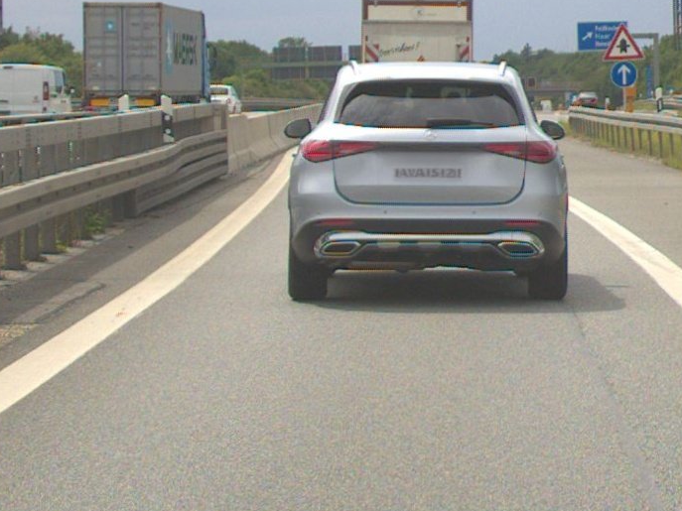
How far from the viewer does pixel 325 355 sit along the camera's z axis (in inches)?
754

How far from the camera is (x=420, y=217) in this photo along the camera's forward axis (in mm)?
21536

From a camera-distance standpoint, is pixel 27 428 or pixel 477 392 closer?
pixel 27 428

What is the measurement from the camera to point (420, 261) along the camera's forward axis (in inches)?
850

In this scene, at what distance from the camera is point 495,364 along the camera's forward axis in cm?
1855

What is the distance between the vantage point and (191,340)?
20070 millimetres

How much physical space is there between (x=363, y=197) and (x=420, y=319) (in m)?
1.00

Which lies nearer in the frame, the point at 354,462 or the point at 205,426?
the point at 354,462

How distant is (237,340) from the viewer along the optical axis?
791 inches

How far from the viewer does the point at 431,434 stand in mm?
14836

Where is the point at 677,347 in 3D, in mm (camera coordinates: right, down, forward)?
(1944, 532, 19648)

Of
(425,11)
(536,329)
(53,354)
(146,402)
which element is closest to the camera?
(146,402)

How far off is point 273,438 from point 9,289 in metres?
10.3

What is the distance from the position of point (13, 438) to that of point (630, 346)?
18.6 feet

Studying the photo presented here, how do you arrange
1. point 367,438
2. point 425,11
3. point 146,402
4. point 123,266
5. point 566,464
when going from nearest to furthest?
1. point 566,464
2. point 367,438
3. point 146,402
4. point 123,266
5. point 425,11

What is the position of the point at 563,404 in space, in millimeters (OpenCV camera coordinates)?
(1064, 708, 16309)

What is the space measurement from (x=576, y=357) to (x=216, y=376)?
2.20 m

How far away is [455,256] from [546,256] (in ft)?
1.90

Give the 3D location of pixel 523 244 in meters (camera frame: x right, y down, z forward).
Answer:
(1.15, -0.07, 21.47)

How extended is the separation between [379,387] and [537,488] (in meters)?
4.47

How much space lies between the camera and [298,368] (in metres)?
18.3

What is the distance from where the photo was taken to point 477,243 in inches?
846

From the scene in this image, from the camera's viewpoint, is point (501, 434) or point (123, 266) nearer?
point (501, 434)
